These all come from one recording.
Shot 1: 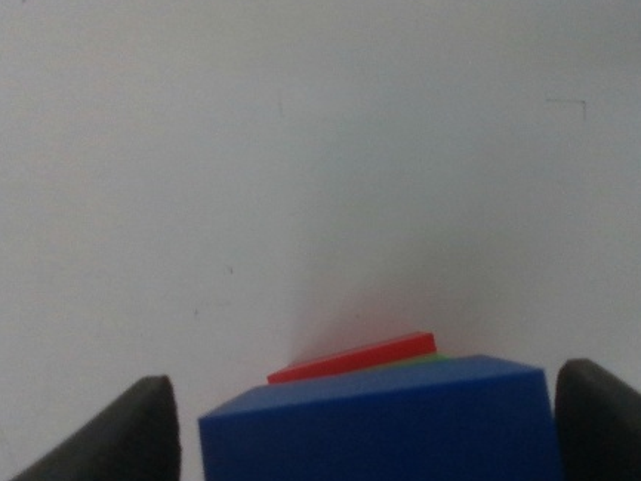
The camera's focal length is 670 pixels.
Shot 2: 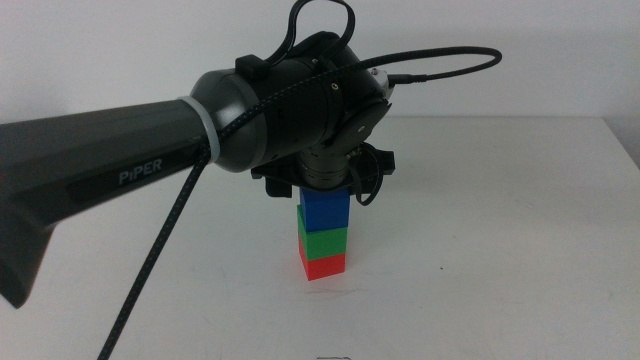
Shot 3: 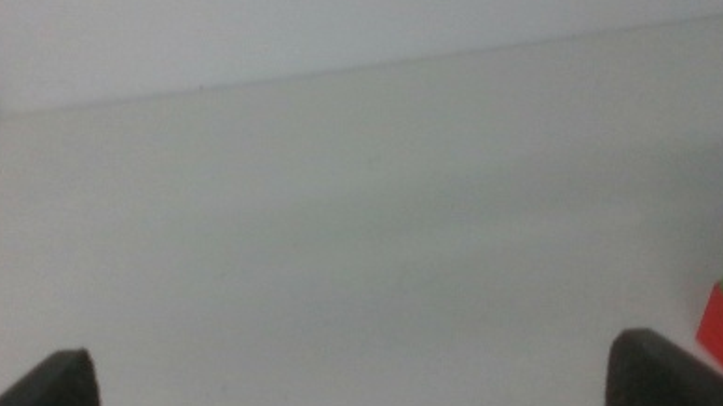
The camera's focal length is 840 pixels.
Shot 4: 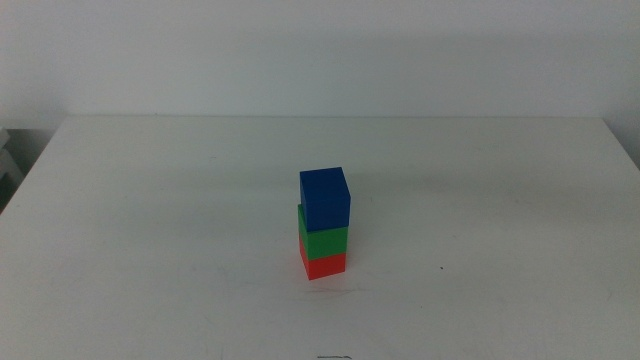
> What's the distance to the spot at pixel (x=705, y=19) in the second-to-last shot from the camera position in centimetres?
around 73.8 cm
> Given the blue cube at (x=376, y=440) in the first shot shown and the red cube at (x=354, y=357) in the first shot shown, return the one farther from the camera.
the red cube
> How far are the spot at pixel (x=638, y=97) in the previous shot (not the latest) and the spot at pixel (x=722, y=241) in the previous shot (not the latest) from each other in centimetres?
around 15.4 cm
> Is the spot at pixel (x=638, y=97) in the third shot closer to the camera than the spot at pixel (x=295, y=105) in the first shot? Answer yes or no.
no
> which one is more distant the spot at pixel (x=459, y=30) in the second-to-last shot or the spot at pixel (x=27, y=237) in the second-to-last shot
the spot at pixel (x=459, y=30) in the second-to-last shot
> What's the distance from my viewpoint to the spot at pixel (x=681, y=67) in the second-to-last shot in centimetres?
around 69.2 cm
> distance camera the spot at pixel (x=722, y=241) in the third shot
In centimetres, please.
around 56.0 cm
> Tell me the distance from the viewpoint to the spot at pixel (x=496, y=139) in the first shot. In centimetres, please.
around 25.7 cm
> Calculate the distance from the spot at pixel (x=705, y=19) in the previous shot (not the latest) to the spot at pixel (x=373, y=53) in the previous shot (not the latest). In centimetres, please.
around 28.8 cm
